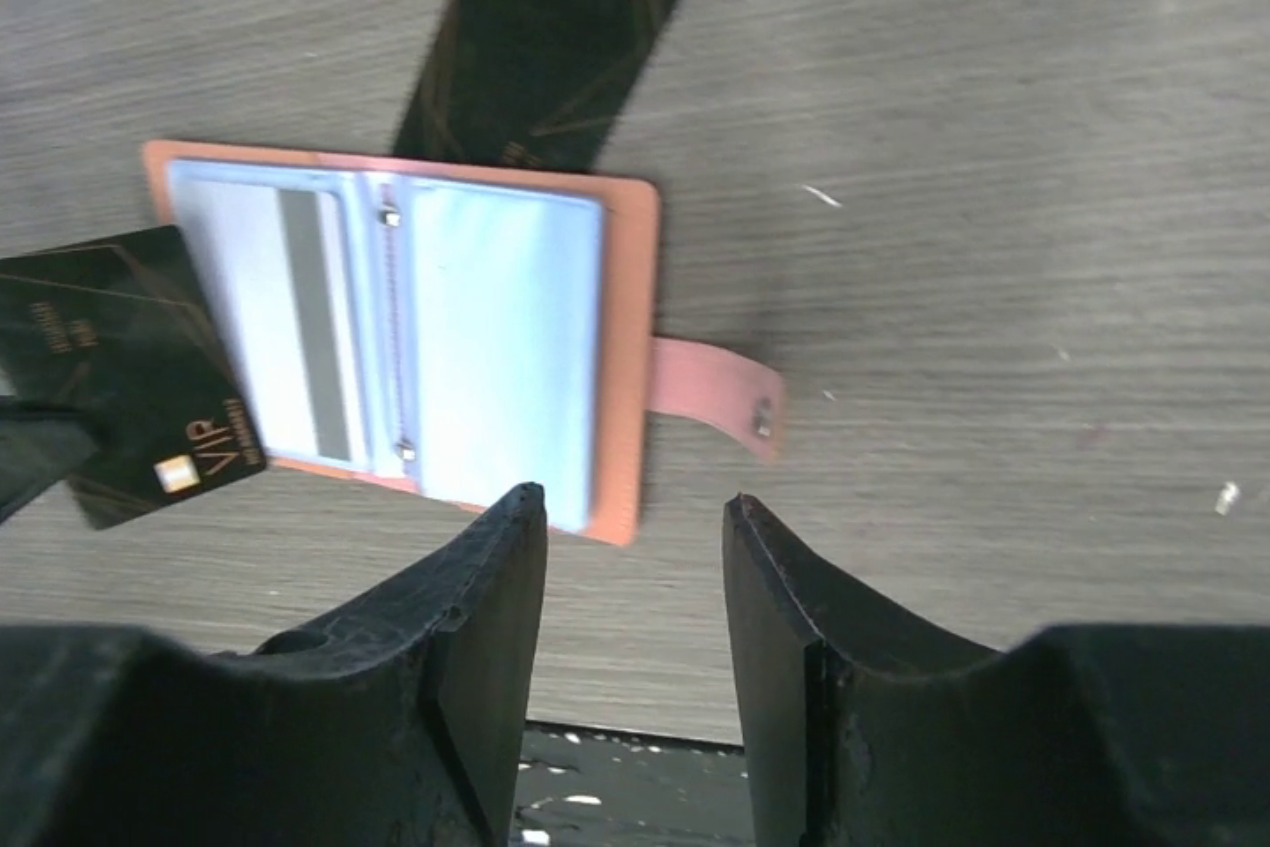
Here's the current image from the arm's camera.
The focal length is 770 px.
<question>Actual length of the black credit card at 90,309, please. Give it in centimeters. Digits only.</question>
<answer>8.0</answer>
